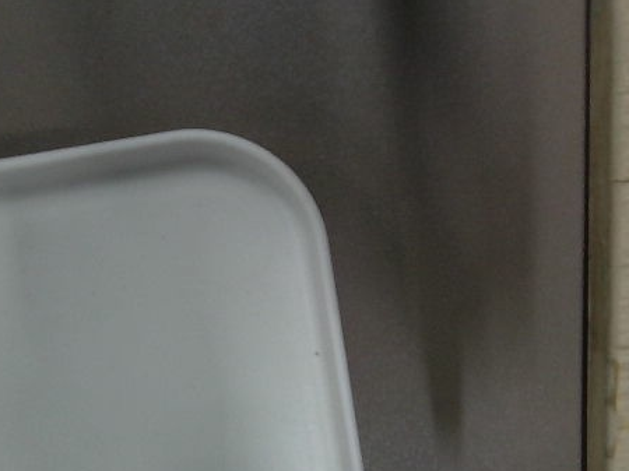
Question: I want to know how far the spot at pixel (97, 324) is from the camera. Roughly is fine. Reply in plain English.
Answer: Looks like 184 mm.

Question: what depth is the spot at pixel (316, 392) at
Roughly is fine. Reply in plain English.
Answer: I'd estimate 188 mm.

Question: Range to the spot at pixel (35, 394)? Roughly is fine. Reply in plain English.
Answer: Roughly 185 mm from the viewpoint.

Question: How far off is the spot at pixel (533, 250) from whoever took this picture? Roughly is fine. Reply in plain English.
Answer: Depth: 188 mm.

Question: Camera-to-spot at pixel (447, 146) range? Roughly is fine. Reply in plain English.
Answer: 185 mm from the camera.

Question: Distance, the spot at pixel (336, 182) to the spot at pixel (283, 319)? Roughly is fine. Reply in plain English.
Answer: Around 42 mm, point to point.

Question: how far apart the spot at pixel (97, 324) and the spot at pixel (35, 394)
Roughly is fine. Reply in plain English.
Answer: ~27 mm

